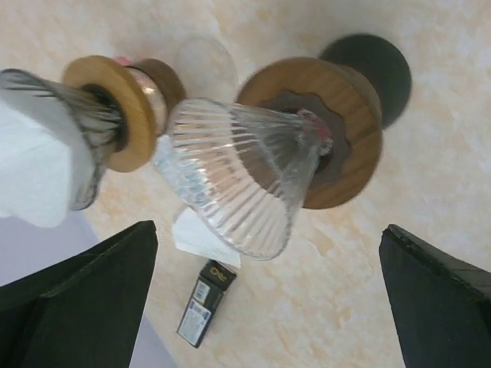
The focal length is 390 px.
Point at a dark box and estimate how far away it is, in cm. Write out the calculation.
Location: (216, 278)
Opposite edges: (190, 296), (215, 309)
Apparent size = √((215 - 190)² + (309 - 296)²) = 28 px
Actual size ≈ 4.3 cm
Distance from the camera = focal length × actual size / apparent size = 390 × 4.3 / 28 = 59.9 cm
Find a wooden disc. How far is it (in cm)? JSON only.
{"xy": [324, 79], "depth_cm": 21.5}
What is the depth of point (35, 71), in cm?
57.4
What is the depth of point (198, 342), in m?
0.646
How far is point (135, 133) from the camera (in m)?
0.310
